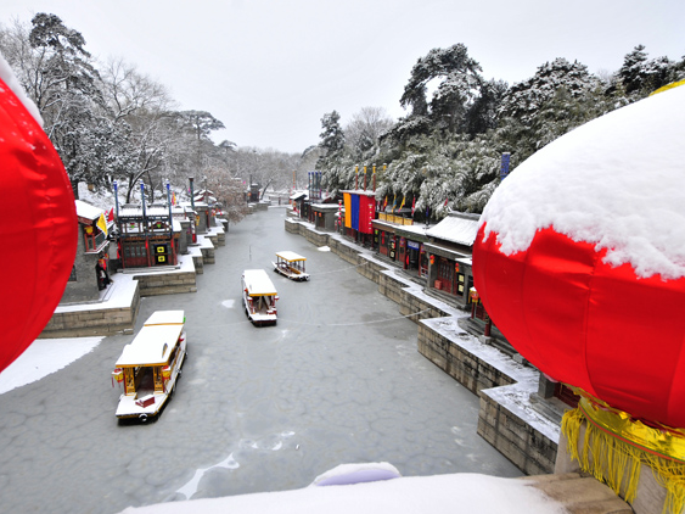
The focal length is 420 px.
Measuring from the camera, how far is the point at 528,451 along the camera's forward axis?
7.29 metres

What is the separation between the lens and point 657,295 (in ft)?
5.47

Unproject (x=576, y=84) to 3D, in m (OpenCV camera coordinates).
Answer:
(10.66, -7.92, 20.38)

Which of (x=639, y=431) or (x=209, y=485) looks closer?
(x=639, y=431)

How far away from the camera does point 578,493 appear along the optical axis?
7.57 ft

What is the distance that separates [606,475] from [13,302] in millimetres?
2971

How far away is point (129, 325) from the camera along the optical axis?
1297 centimetres

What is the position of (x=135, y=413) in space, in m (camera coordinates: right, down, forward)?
(-4.14, 3.11, 8.02)

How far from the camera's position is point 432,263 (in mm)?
14823

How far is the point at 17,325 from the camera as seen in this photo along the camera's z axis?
4.79 ft

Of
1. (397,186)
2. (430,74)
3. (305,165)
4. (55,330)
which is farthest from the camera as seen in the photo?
(305,165)

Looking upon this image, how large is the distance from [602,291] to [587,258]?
0.14 m

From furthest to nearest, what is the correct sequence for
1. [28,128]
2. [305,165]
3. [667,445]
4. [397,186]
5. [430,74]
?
1. [305,165]
2. [430,74]
3. [397,186]
4. [667,445]
5. [28,128]

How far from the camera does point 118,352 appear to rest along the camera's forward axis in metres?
11.3

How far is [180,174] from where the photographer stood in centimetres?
4340

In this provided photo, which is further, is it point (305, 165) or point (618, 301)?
point (305, 165)

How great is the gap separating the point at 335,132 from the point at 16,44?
29586 mm

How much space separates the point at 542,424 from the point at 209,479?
5.69 meters

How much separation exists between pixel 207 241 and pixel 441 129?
17182 millimetres

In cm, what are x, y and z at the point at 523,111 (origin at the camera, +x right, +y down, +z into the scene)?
(923, -748, 2257)

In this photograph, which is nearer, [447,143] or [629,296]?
[629,296]

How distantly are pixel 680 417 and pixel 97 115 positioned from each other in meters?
28.8

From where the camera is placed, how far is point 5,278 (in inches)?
53.4
